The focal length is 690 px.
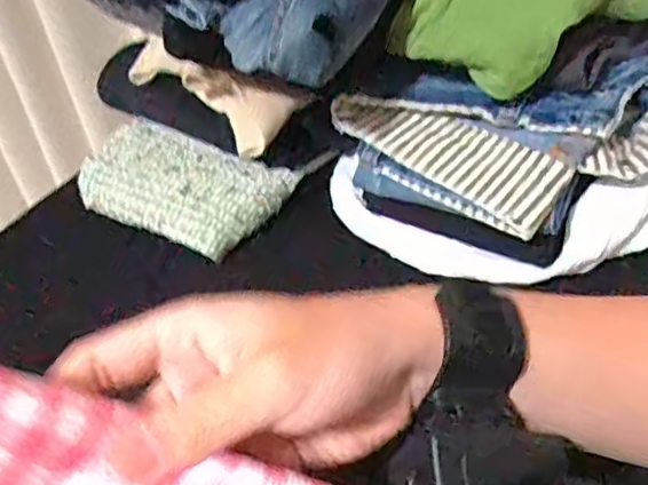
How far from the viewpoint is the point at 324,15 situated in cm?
41.0

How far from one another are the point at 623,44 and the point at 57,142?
0.822 metres

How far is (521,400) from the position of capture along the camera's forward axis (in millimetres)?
294

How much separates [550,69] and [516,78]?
0.029m

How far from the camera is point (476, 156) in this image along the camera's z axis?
0.495 meters

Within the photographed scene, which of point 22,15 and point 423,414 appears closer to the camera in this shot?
point 423,414

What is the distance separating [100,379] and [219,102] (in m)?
0.360

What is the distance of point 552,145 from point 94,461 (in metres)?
0.380

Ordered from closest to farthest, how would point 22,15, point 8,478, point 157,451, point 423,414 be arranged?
point 8,478 < point 157,451 < point 423,414 < point 22,15

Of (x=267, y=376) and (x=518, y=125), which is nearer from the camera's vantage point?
(x=267, y=376)

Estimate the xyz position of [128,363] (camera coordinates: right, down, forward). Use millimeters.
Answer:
(-72, 45, 254)

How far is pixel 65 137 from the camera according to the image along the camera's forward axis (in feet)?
3.412

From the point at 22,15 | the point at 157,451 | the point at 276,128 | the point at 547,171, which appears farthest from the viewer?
the point at 22,15

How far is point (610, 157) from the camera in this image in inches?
18.97

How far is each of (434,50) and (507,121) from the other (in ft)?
0.241

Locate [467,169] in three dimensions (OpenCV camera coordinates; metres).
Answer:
(0.103, -0.052, 0.493)

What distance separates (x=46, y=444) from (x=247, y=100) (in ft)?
1.233

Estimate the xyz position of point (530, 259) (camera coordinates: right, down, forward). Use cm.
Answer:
(15.5, 1.2, 51.6)

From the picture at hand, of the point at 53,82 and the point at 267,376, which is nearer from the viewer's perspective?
the point at 267,376

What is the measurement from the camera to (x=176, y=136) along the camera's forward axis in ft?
2.029

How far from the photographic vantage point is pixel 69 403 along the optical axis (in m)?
0.221

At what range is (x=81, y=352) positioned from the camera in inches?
9.78

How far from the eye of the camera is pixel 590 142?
0.474 metres
